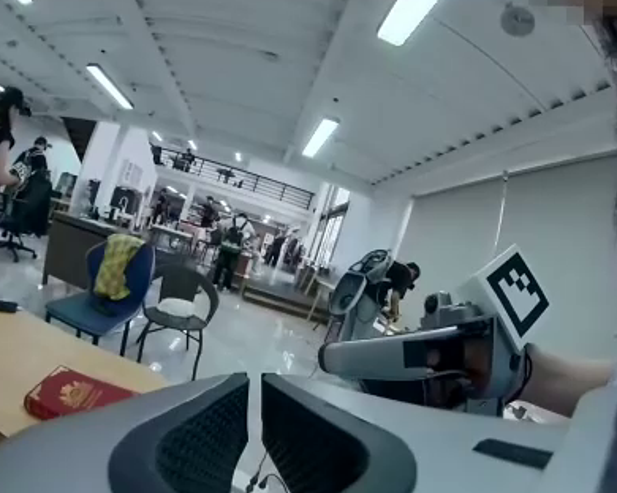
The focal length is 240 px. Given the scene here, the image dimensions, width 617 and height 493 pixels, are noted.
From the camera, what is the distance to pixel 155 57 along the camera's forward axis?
2.058 meters

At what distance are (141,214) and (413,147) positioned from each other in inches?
200.25

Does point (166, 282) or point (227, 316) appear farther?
point (227, 316)

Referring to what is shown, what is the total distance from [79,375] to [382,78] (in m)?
2.972

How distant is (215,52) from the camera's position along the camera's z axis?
2.099m

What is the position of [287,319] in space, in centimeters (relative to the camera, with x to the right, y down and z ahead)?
(-31.2, 115.1, 361.8)

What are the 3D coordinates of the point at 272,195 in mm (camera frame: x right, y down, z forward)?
(-670, -1006, 4560)

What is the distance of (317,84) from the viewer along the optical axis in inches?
88.73

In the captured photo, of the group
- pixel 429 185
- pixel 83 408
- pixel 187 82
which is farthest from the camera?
pixel 429 185

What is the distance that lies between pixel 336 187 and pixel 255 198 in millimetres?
1570

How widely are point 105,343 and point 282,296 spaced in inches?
119.32

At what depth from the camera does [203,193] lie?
13.990 ft

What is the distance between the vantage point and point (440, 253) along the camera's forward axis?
3084mm

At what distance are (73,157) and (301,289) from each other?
6.171 m

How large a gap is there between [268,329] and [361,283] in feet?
4.447

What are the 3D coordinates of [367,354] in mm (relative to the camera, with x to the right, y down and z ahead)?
(43, 74, 159)

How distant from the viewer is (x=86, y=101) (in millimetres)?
3176

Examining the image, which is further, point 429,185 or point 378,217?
point 378,217

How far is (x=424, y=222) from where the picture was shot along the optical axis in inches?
138.64

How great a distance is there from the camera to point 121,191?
12.601 ft

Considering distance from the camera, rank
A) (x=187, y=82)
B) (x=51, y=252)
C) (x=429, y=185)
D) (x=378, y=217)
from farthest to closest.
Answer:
(x=378, y=217), (x=429, y=185), (x=187, y=82), (x=51, y=252)

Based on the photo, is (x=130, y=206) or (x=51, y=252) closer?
(x=51, y=252)

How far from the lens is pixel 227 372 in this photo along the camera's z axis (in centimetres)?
160.5
